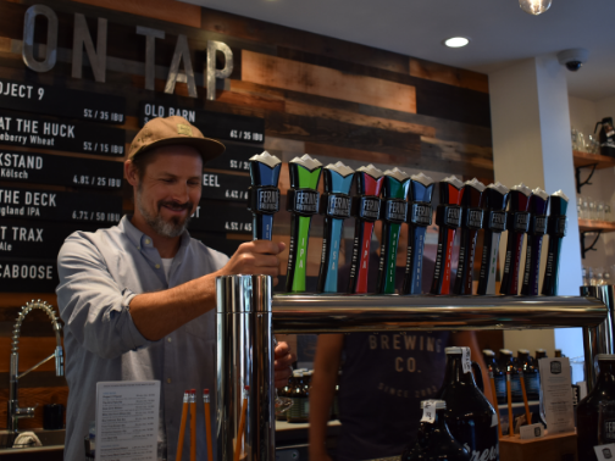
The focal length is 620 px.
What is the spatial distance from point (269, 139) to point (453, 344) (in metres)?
1.73

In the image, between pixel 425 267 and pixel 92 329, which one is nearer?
pixel 92 329

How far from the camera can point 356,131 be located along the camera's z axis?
380 centimetres

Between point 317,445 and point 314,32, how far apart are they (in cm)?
248

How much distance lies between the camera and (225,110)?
332cm

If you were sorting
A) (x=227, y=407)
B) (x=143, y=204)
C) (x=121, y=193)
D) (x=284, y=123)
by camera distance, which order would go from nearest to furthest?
1. (x=227, y=407)
2. (x=143, y=204)
3. (x=121, y=193)
4. (x=284, y=123)

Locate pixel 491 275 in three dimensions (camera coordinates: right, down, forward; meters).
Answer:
(0.31, 0.07, 1.05)

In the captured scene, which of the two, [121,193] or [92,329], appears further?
[121,193]

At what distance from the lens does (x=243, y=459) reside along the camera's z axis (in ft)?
2.41

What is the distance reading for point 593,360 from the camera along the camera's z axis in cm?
114

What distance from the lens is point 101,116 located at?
2.92 metres

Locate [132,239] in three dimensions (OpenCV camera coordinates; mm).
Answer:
(-592, 31, 2084)

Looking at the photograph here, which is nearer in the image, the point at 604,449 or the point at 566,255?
the point at 604,449

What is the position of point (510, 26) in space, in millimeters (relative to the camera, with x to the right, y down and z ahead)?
(1180, -1188, 3630)

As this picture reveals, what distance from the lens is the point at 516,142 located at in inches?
165

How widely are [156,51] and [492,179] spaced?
96.0 inches

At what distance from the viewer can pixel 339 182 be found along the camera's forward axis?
0.90 meters

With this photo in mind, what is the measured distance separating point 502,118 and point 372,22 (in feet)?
4.28

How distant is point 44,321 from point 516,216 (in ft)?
7.43

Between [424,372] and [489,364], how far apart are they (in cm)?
123

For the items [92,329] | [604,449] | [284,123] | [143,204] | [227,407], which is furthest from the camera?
[284,123]

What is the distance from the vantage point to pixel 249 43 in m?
3.44

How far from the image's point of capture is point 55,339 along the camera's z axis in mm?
2719
